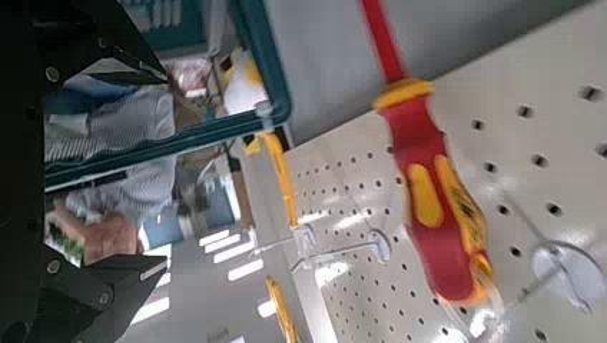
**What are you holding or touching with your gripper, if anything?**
My gripper isn't holding or touching anything.

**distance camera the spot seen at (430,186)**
That's 13.0 cm.

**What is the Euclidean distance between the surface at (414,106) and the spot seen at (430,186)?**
Estimated: 3.4 cm.

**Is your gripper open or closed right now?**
It's open.

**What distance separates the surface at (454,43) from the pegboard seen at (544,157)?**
The distance is about 10.9 cm.

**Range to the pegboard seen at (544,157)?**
Around 17.4 cm.

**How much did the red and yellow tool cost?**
I can't tell from the photo.

